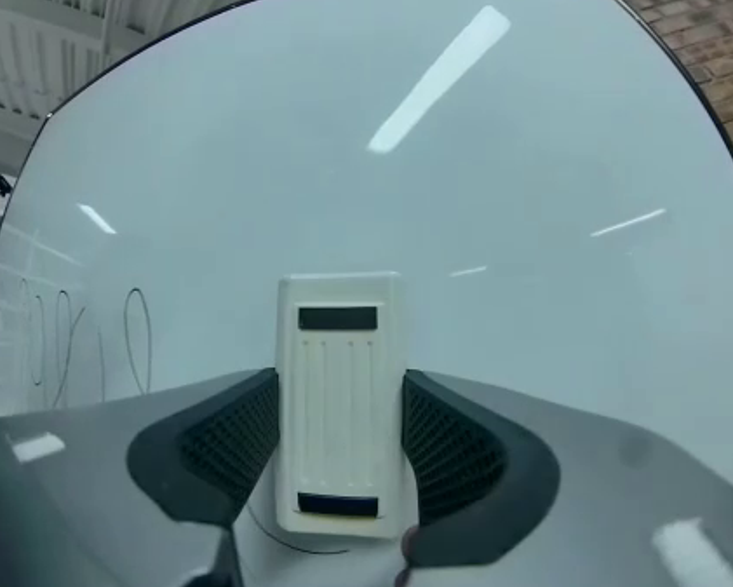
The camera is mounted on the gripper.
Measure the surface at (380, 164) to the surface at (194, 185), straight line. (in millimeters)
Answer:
141 millimeters
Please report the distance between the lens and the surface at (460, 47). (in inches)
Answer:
6.1 inches
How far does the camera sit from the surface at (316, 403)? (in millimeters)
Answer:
97 millimeters
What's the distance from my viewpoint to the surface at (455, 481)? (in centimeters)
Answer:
6.6 centimeters
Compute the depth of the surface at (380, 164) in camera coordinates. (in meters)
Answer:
0.146 meters
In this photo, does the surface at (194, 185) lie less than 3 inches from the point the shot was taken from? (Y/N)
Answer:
N
